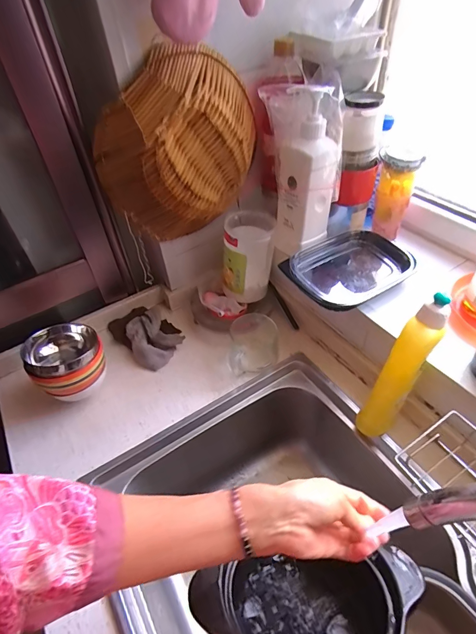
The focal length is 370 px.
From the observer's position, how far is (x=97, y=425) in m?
0.640

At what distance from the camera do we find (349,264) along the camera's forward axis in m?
0.722

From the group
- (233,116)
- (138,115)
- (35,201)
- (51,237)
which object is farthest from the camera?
(51,237)

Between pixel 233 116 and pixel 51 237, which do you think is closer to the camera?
pixel 233 116

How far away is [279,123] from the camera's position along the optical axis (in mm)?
642

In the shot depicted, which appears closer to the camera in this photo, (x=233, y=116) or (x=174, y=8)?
(x=174, y=8)

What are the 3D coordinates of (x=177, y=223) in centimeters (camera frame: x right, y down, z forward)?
(-11.8, -18.3, 71.6)

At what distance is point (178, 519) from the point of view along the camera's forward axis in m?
0.318

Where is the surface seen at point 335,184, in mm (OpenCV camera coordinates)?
(168, -229, 632)

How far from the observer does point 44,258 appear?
92.5cm

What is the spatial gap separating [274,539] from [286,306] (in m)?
0.533

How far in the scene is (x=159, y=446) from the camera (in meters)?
0.609

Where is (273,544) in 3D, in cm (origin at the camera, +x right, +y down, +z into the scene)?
(3.1, 19.5, 31.4)

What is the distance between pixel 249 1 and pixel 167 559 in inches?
26.48

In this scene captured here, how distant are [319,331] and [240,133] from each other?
0.408 metres

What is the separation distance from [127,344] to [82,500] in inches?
19.53

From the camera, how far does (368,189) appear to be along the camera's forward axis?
68.6 centimetres

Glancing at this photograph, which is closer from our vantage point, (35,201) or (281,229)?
(281,229)

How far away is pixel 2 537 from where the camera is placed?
25.8 centimetres

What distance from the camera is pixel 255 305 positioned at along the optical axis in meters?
0.774

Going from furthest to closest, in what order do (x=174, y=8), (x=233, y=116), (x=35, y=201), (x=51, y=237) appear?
(x=51, y=237) > (x=35, y=201) > (x=233, y=116) > (x=174, y=8)

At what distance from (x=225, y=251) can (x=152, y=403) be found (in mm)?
315

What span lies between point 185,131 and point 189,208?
133mm
